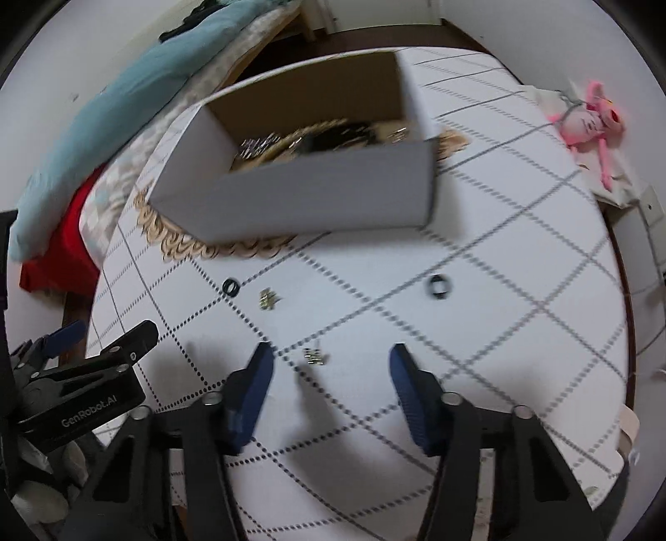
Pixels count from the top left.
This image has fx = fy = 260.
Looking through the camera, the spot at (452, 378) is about 120 mm away.
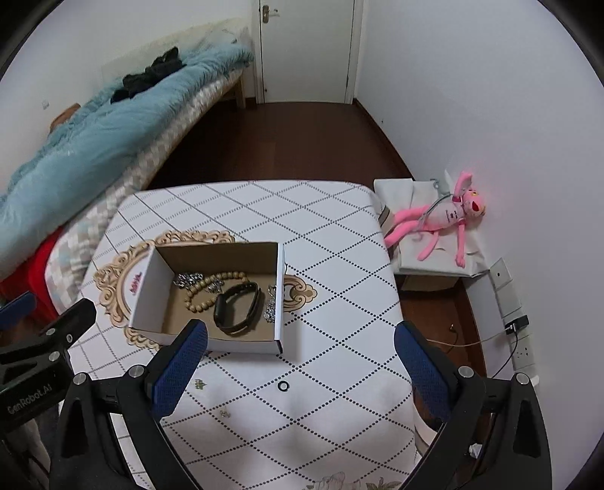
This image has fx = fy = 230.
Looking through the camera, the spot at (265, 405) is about 230 mm away.
